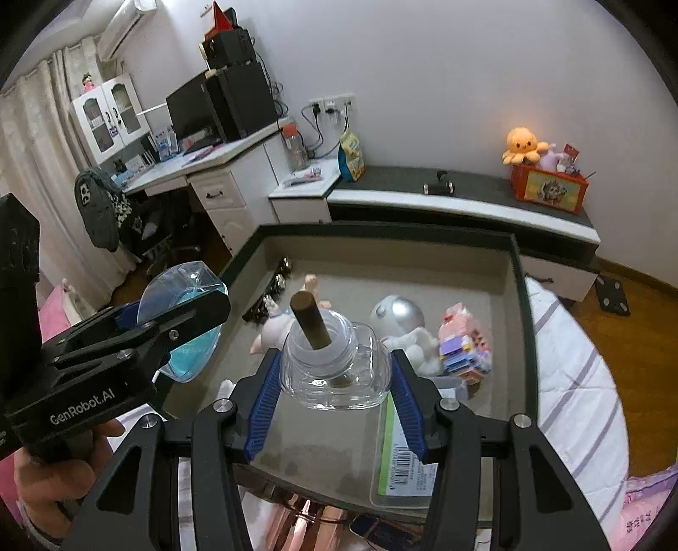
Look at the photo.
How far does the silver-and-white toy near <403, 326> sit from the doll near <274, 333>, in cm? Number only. 10.1
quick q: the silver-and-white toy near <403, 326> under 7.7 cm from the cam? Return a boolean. false
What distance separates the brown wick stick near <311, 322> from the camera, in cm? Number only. 8.8
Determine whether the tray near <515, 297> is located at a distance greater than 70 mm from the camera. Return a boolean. true
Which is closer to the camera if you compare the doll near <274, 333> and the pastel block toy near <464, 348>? pastel block toy
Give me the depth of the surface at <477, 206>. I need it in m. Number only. 0.836
